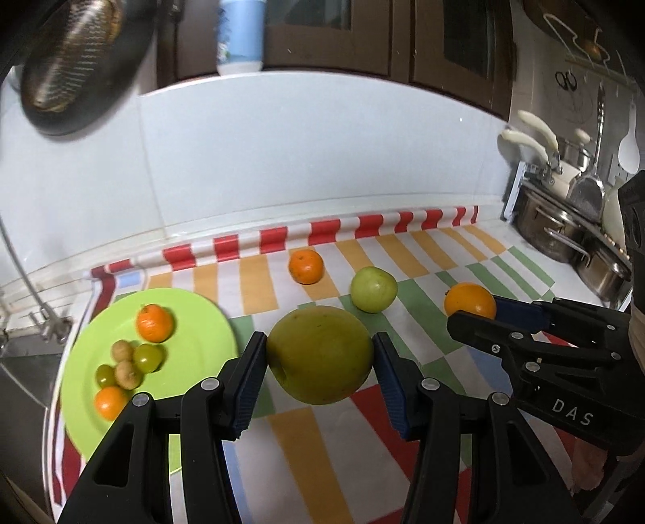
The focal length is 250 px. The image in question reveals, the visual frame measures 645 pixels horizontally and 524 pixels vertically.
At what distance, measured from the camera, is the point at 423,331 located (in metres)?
0.24

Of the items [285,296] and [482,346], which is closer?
[482,346]

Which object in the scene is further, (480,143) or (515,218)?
(515,218)

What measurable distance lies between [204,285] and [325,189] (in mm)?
213

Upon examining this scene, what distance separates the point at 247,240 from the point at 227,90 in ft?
0.65

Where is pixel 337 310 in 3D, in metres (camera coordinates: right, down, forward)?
(0.008, 0.017, 0.114)

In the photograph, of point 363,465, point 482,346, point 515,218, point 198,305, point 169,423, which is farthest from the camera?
point 515,218

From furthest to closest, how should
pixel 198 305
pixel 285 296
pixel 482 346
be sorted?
pixel 285 296, pixel 198 305, pixel 482 346

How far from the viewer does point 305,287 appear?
29.5cm

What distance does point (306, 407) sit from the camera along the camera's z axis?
182 mm

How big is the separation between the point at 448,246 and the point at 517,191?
0.30 m

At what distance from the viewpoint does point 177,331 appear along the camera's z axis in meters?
0.23

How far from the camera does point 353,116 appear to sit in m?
0.28

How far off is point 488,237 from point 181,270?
1.784 feet

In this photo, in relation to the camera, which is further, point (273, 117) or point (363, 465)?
point (273, 117)

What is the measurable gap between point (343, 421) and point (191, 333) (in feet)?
0.55

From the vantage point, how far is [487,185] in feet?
1.45

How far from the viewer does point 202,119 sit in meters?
0.23

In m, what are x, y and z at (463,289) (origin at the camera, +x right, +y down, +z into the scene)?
(0.092, 0.010, 0.138)

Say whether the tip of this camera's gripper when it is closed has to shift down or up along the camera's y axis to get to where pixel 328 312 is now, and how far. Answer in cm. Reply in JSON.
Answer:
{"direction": "up", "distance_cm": 1.8}

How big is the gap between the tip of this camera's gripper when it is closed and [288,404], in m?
0.09

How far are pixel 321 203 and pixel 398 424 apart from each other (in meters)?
0.32

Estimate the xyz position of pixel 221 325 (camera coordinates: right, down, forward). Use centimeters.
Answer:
(-9.5, 5.0, 22.2)

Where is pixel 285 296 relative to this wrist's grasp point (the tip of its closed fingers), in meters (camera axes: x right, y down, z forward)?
(-0.039, -0.009, 0.153)

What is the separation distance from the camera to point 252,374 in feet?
0.29

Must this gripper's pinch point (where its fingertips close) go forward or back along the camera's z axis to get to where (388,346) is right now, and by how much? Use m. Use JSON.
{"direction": "back", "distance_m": 0.027}

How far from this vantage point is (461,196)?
0.43 metres
